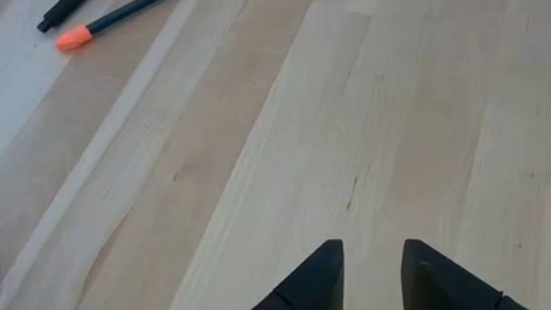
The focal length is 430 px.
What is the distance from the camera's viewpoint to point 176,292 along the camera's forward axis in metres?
0.238

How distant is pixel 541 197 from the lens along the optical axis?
0.778ft

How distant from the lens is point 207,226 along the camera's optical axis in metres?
0.254

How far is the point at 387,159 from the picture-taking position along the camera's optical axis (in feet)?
0.856

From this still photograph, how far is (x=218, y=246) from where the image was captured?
0.247 metres

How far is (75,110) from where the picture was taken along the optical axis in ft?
0.994

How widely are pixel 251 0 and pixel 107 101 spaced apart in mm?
128

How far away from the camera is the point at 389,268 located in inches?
9.01

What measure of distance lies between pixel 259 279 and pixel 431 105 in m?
0.157

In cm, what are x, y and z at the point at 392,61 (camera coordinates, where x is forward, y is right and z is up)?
(29.7, 8.3, 6.6)

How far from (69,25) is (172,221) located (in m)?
0.180

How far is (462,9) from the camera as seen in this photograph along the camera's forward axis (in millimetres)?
313

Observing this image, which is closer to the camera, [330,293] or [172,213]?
[330,293]

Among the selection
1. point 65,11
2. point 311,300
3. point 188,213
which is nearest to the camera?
point 311,300

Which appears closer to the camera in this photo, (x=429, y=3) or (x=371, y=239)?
(x=371, y=239)

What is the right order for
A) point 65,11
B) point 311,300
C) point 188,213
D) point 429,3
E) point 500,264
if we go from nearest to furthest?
point 311,300 < point 500,264 < point 188,213 < point 429,3 < point 65,11

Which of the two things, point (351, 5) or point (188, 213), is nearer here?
point (188, 213)

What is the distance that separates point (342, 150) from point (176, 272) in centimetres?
12.2

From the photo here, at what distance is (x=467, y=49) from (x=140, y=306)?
0.885ft

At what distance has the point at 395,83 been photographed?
287 millimetres

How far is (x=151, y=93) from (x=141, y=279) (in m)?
0.125

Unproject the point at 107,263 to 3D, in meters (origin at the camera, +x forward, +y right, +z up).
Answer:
(0.250, -0.094, -0.062)

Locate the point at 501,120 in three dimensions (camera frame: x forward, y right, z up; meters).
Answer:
(0.265, 0.149, 0.023)
